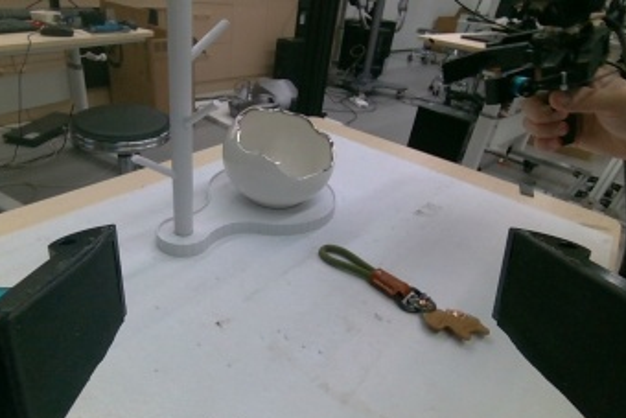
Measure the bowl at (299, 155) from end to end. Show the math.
Actual size ~ 13.3 cm
Edges: (223, 157), (332, 157)
Apparent size = 332 - 223 = 109 px
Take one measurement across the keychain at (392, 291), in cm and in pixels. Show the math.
Actual size ~ 16.6 cm
Edges: (319, 253), (474, 334)
Apparent size = sqrt((474 - 319)**2 + (334 - 253)**2) = 175 px
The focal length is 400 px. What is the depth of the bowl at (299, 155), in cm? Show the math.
Distance = focal length * actual size / apparent size = 400 * 13.3 / 109 = 48.8 cm
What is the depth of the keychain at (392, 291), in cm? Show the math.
Distance = focal length * actual size / apparent size = 400 * 16.6 / 175 = 37.9 cm
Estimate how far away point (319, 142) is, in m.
0.509
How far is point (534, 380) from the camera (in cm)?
32.4
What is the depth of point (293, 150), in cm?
52.8
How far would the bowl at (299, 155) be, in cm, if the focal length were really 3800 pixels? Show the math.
Distance = focal length * actual size / apparent size = 3800 * 13.3 / 109 = 463.7 cm
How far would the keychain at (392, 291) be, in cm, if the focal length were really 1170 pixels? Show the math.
Distance = focal length * actual size / apparent size = 1170 * 16.6 / 175 = 111.0 cm
